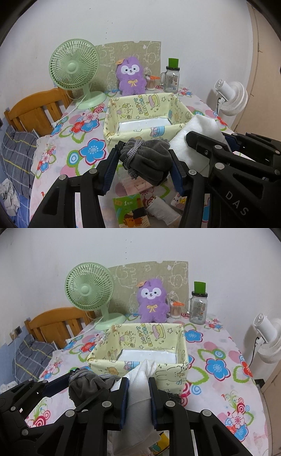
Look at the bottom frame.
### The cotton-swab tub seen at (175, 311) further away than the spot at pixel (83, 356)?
yep

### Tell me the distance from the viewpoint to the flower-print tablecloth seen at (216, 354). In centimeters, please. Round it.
32 cm

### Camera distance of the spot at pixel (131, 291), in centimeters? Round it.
60 cm

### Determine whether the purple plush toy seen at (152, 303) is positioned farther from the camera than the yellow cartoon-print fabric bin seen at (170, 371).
yep

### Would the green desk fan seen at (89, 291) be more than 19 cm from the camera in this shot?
yep

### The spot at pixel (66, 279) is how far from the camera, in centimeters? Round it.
38 cm

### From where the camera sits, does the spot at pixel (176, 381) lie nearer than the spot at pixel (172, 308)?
yep

